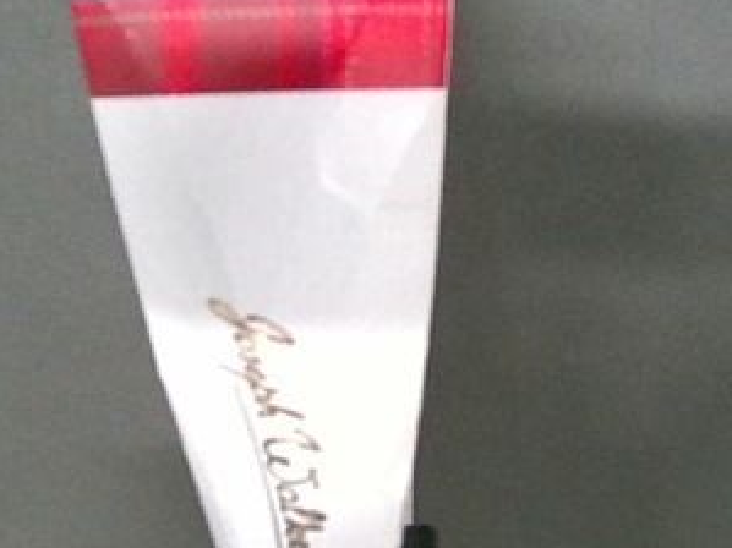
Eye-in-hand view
Depth reading at the spot at x=160, y=255 in cm?

10.9 centimetres.

Estimate depth: the box @ x=277, y=355. Use cm.

11.2 centimetres.

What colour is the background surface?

Dark grey.

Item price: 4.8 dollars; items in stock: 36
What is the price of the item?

The item's price is 4.8 dollars.

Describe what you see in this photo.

A white packet or box with a red band at the top lies against a plain dark grey surface. Slanted cursive lettering runs along its white part, with a thin line beside it. The picture is slightly blurry.

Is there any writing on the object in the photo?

Yes, there is cursive writing on it.

